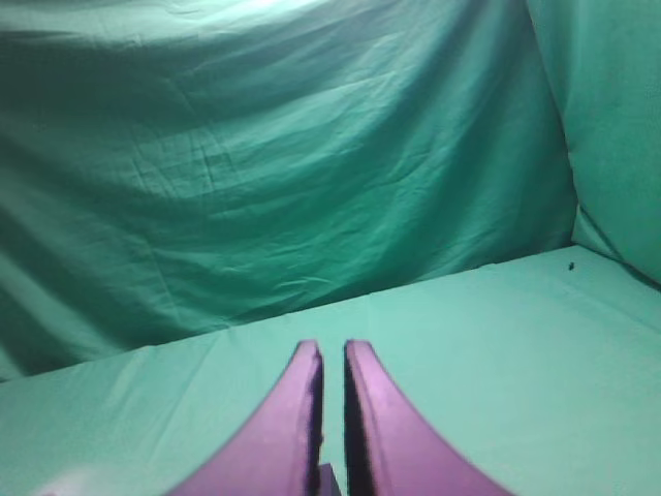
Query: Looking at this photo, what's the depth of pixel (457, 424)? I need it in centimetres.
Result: 42.2 centimetres
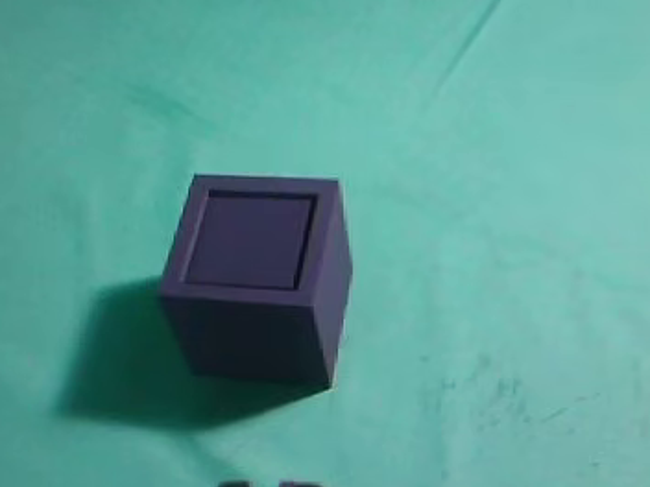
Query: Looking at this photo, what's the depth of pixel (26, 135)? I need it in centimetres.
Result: 63.3 centimetres
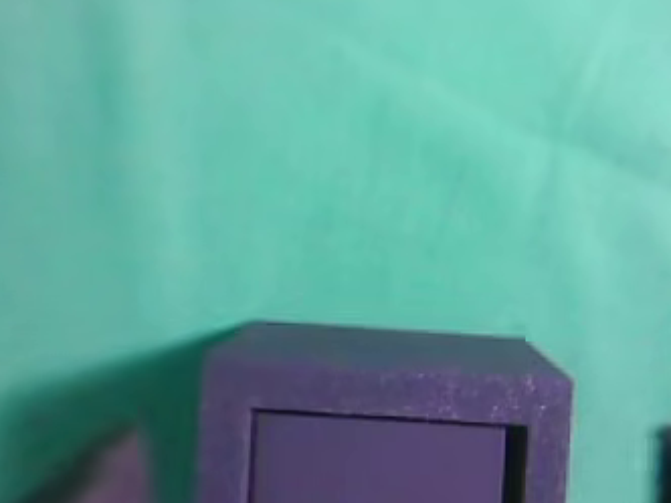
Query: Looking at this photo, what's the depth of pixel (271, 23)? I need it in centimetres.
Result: 29.3 centimetres
